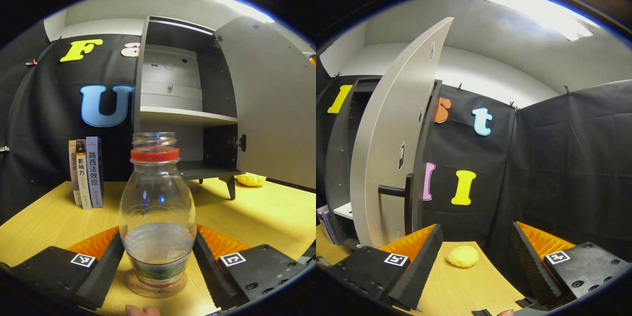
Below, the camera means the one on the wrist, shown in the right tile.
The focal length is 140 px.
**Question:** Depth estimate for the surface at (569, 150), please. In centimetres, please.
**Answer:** Its depth is about 29.9 cm.

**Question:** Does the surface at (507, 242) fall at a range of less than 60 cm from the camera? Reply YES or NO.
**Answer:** YES

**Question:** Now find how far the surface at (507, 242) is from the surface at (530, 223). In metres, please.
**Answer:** About 0.137 m, straight-line.

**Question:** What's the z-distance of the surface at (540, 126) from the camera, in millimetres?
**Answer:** Approximately 415 mm.

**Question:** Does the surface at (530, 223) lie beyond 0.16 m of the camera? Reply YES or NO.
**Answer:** YES

